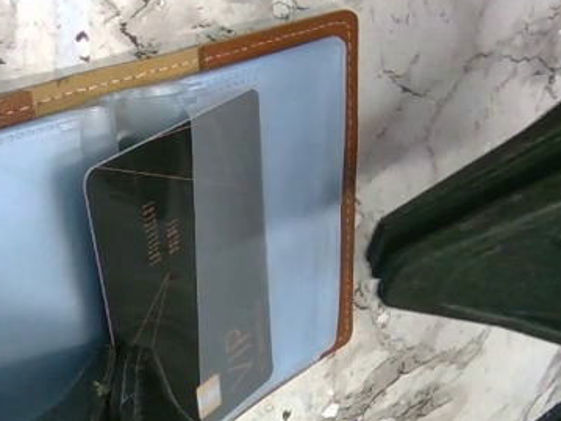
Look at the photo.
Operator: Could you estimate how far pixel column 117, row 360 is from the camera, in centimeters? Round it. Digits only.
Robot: 13
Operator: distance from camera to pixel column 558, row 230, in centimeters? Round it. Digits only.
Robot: 15
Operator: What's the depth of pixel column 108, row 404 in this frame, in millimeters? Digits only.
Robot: 102
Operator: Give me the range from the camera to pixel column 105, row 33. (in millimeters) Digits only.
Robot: 141
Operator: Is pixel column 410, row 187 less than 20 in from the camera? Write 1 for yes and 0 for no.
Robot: 1
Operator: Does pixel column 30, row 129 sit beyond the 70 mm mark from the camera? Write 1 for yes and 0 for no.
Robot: 1
